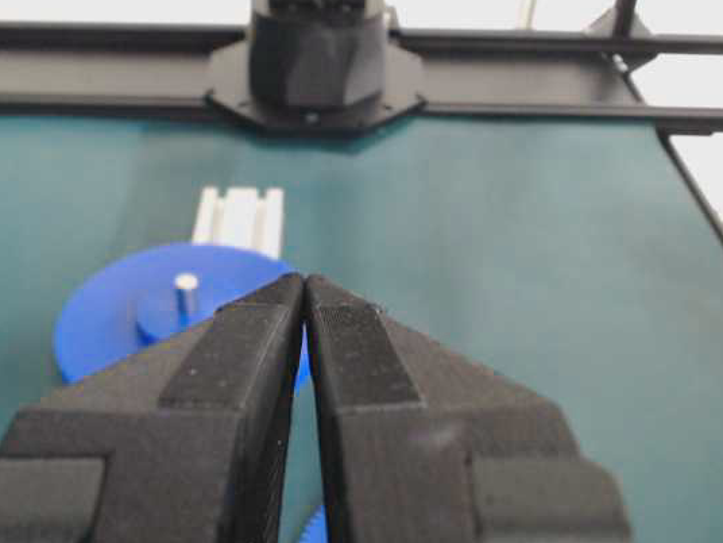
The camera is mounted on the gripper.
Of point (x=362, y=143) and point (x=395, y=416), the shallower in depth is point (x=395, y=416).
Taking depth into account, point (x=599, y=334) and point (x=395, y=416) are 47.9 cm apart.
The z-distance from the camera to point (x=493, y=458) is 8.9 cm.
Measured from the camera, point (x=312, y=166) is 75.1 cm away.
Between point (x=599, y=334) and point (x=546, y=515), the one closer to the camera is point (x=546, y=515).
